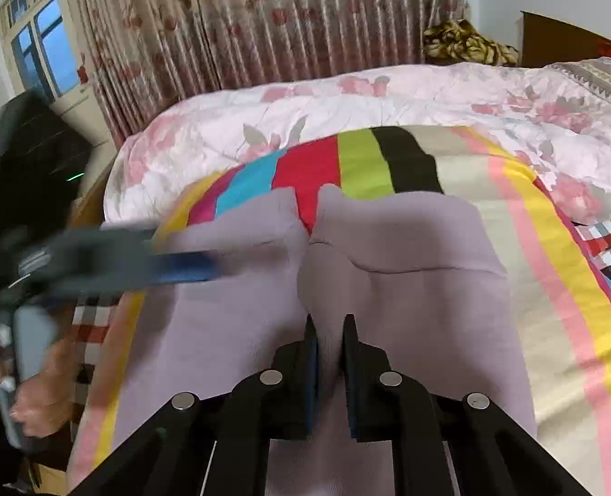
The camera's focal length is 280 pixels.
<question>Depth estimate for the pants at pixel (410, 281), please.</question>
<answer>0.144 m from the camera.</answer>
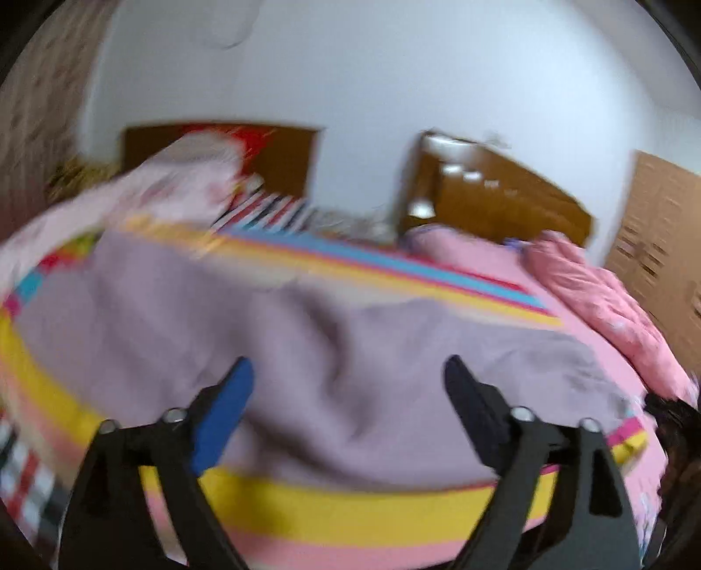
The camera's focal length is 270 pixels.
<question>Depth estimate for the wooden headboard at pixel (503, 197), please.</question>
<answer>1.413 m from the camera.</answer>
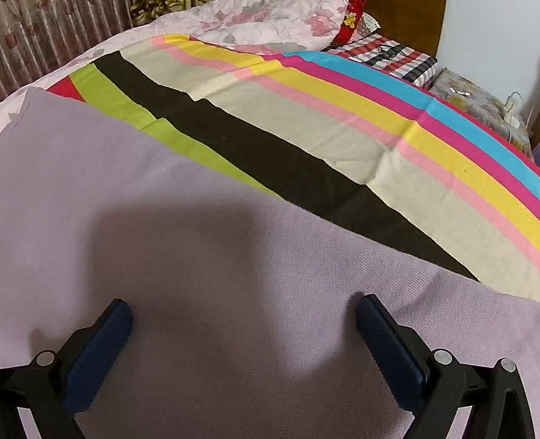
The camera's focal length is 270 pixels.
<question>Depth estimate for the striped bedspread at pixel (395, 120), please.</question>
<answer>0.221 m from the camera.</answer>
